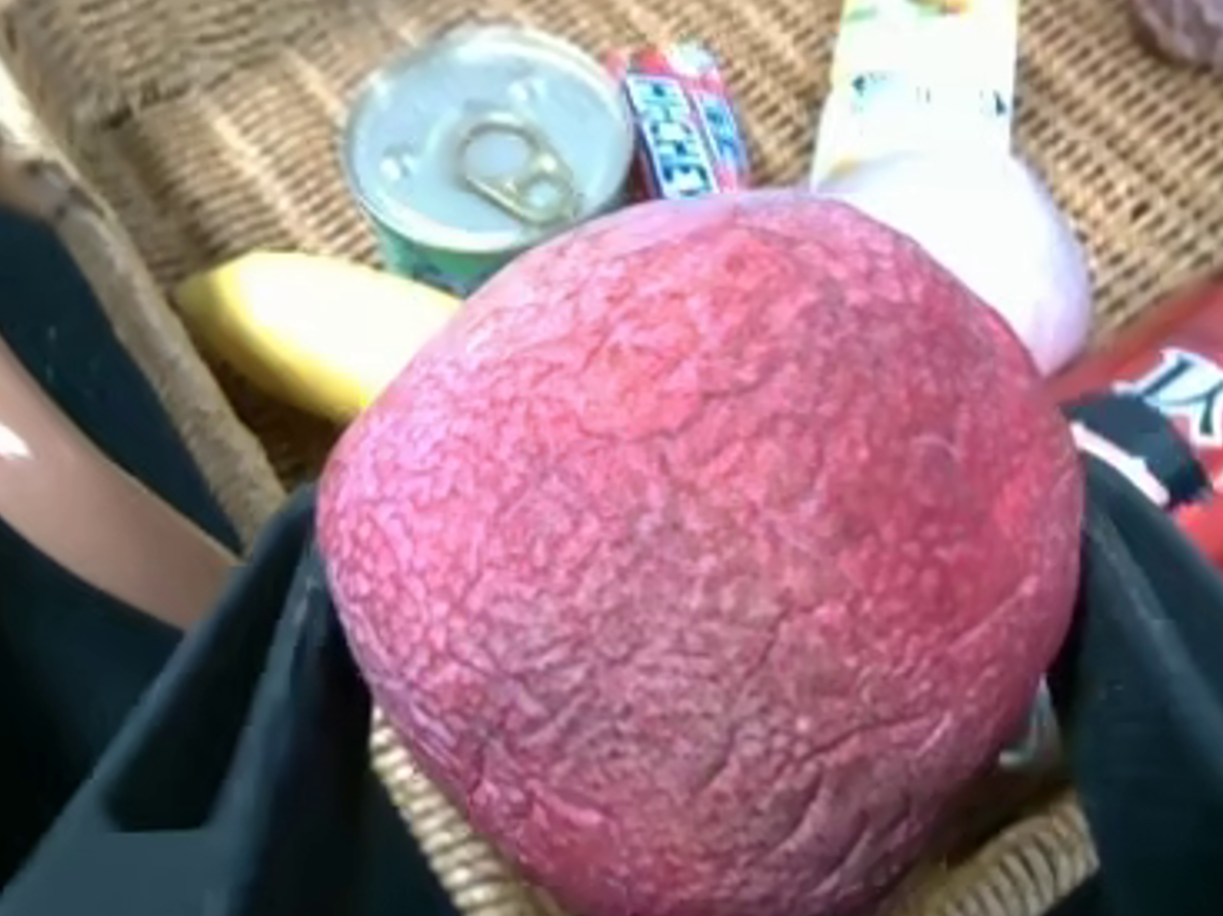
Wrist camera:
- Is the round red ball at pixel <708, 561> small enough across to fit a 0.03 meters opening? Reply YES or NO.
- NO
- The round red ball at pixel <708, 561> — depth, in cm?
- 8.0 centimeters
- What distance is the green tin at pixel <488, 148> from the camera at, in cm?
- 23.1 centimeters
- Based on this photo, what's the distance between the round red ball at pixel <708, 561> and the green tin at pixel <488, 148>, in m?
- 0.176 meters
